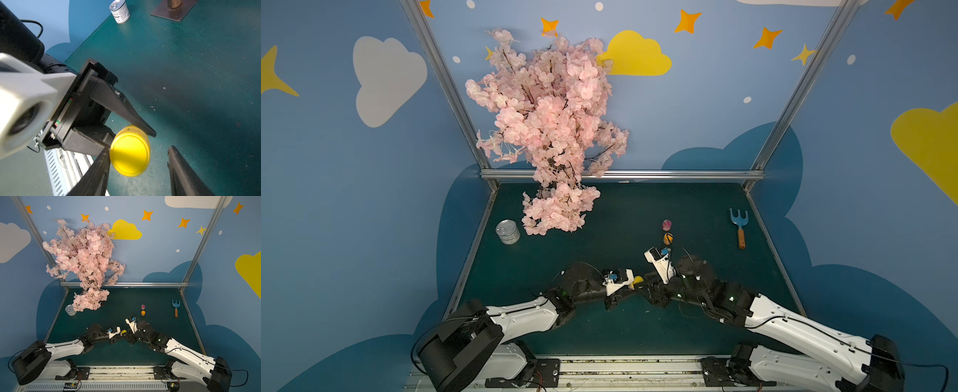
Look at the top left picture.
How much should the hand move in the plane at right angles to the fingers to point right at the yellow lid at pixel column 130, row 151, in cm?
left 0.6, then up 1.1
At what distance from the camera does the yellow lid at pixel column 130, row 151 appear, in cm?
8.5
